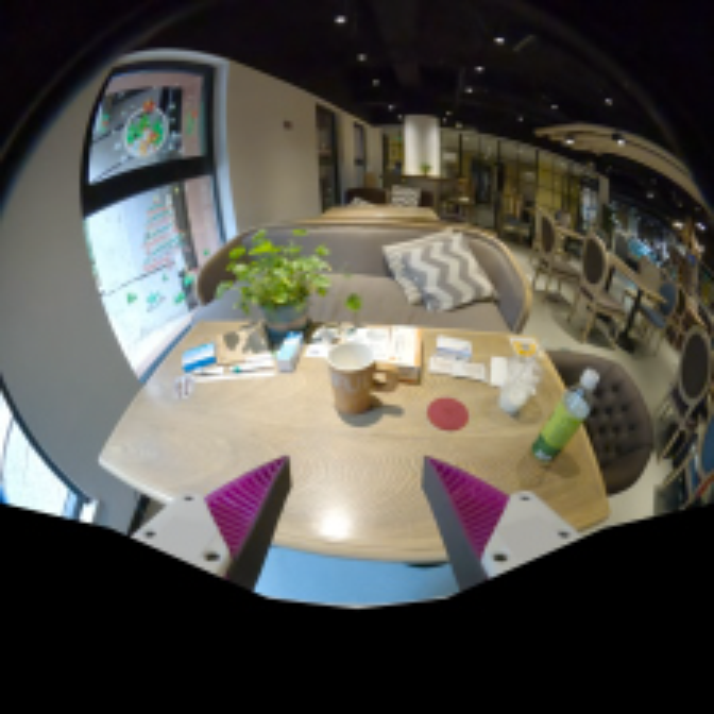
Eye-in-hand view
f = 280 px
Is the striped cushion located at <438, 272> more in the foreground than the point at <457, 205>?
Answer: yep
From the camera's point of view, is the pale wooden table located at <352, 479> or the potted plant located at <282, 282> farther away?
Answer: potted plant
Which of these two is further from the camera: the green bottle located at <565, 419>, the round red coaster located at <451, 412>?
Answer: round red coaster
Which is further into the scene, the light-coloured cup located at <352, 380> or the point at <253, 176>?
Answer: point at <253, 176>
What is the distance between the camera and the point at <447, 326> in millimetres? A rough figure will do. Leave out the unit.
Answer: 1243
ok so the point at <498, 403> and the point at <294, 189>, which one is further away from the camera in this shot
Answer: point at <294, 189>
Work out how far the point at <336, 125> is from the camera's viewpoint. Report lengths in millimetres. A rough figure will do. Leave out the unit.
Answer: 3320
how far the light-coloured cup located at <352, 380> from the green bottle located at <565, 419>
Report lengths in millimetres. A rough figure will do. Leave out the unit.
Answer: 387
